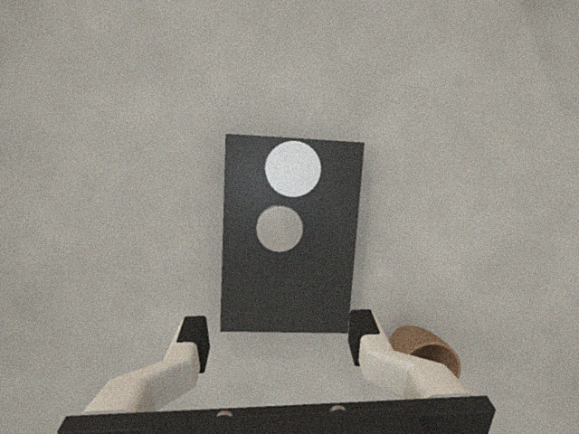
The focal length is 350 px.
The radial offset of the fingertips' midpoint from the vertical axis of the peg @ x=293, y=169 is 7.0 centimetres.
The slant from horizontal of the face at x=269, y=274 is 0°.
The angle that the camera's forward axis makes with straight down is 10°.
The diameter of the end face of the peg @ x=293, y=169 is 3.1 centimetres.
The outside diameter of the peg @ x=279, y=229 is 3.3 centimetres.
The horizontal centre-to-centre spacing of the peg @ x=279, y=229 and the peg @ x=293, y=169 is 4.4 centimetres.
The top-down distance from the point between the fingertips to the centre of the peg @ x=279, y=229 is 2.6 centimetres.
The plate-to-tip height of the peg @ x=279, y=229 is 1.0 centimetres.
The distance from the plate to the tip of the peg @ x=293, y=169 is 5.6 centimetres.
